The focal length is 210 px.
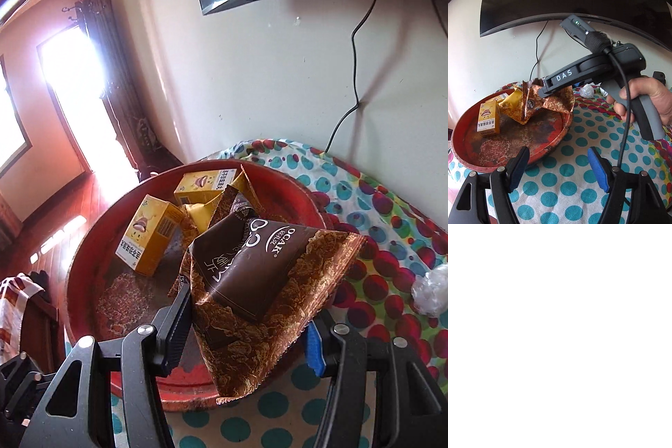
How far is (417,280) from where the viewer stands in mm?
143

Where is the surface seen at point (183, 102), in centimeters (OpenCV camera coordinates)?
(-20.9, -58.7, 89.2)

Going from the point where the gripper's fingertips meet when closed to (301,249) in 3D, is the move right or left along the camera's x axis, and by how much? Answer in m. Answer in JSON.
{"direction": "right", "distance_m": 0.023}

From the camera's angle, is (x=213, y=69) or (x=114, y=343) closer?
(x=114, y=343)

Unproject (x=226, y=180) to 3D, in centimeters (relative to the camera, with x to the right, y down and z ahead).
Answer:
(0.3, -5.9, 28.5)

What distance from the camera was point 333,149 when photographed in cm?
32.4

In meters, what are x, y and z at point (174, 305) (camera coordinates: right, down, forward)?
(-0.024, 0.038, 0.092)

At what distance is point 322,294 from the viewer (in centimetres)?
7.8

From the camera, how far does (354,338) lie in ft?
0.199

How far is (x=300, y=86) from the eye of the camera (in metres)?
0.309

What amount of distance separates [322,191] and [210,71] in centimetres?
54.3

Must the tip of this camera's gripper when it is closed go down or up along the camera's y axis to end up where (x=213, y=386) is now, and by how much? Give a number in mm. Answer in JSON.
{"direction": "down", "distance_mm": 92}

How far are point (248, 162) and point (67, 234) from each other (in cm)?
183.6

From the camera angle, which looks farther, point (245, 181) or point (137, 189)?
point (137, 189)

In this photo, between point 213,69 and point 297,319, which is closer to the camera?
point 297,319

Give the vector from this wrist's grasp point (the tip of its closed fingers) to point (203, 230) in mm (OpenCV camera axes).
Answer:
(-34, -35, 91)

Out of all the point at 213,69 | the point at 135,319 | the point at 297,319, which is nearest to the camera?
the point at 297,319

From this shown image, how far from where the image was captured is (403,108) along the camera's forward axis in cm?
16.6

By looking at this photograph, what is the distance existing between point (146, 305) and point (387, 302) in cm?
25.2

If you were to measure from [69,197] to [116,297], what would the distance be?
99.32 inches

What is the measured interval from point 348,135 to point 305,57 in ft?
0.514

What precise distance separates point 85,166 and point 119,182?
90.9 centimetres

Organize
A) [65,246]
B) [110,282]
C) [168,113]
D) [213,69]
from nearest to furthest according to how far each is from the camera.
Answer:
[110,282] < [213,69] < [168,113] < [65,246]

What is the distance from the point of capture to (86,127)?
1.982 meters

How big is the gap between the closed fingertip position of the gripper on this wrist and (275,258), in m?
0.040

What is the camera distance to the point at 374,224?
21.4 centimetres

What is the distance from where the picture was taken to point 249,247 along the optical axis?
0.110 meters
